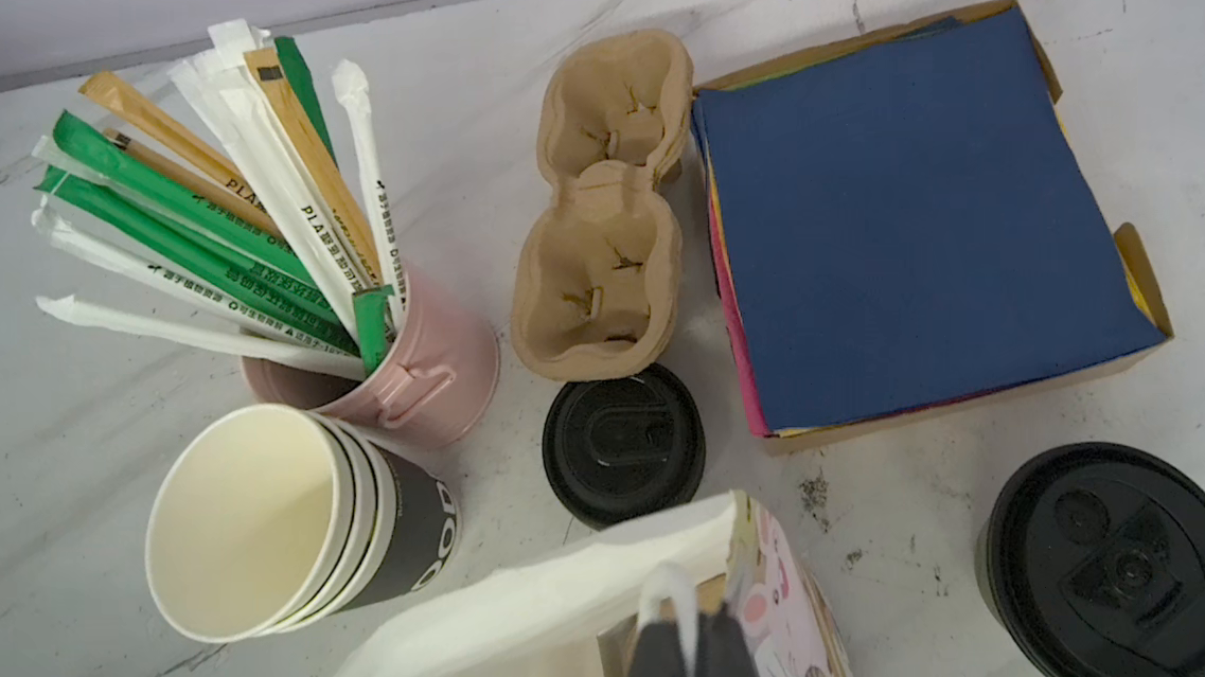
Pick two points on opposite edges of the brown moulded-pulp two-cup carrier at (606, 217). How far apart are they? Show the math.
Physical span ≈ 21.0 cm
Edge pixels: (584, 380), (631, 34)
Span in the image = sqrt((631 - 584)^2 + (380 - 34)^2) = 349 px
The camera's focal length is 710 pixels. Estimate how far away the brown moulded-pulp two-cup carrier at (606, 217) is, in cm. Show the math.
Distance = focal length * physical span / span in the image = 710 * 21.0 / 349 = 42.7 cm
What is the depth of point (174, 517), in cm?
30.8
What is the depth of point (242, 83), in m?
0.306
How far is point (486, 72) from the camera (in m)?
0.548
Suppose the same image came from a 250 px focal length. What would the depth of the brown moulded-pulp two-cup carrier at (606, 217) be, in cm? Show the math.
Distance = focal length * physical span / span in the image = 250 * 21.0 / 349 = 15.0 cm
